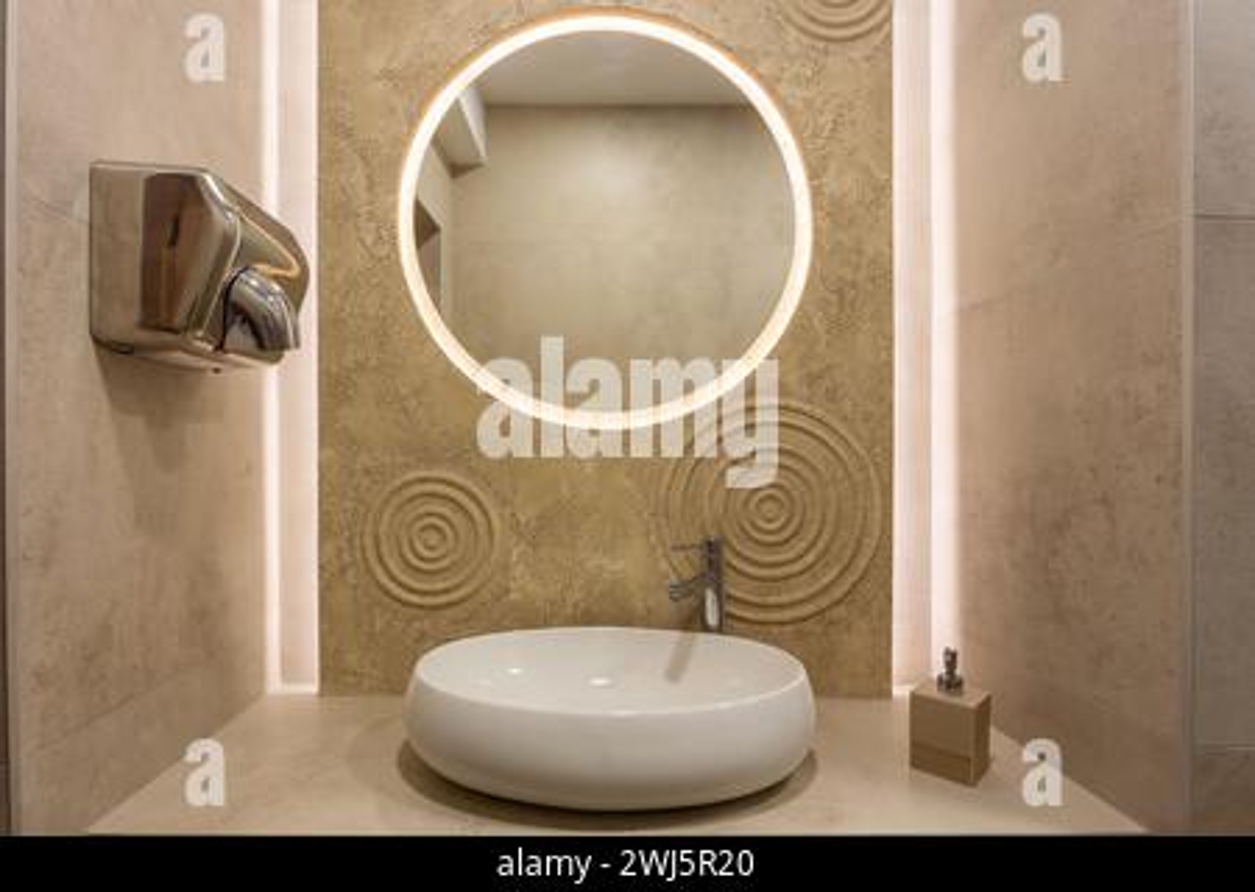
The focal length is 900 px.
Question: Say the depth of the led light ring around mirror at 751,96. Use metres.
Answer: 1.51

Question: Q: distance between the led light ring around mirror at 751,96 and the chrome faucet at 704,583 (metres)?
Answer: 0.81

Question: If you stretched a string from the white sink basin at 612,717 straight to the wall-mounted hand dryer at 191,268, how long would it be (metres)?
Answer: 0.74

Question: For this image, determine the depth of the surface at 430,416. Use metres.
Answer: 1.49

